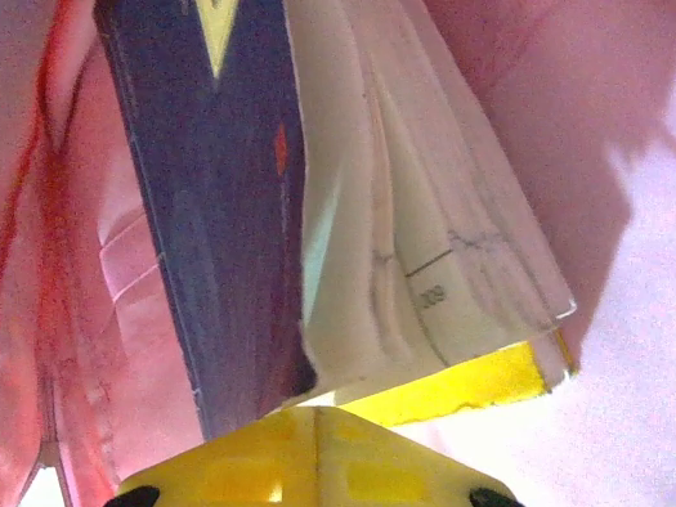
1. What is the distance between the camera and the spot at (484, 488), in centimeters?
6.6 centimeters.
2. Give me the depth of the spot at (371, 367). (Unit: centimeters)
9.3 centimeters.
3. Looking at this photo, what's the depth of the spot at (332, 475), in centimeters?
6.8 centimeters.
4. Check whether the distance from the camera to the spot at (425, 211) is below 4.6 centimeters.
Nope.
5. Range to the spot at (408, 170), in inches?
3.7 inches.
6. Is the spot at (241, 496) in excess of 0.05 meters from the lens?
Yep.
